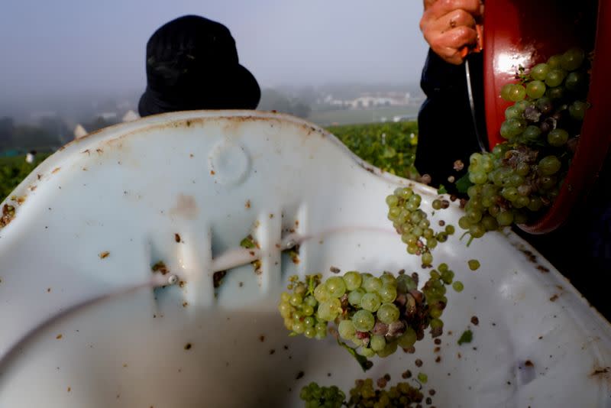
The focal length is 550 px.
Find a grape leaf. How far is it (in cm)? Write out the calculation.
Position in the image: (357, 357)
Opposite edges: (337, 339), (370, 367)
Size in pixels = sqrt((370 - 337)^2 + (367 - 339)^2) = 43 px
Real size ≈ 4.5 cm
Distance from the camera = focal length * real size / size in pixels = 550 * 4.5 / 43 = 57.6 cm
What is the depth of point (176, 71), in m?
0.77
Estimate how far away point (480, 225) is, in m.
0.58
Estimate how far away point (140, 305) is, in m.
0.54
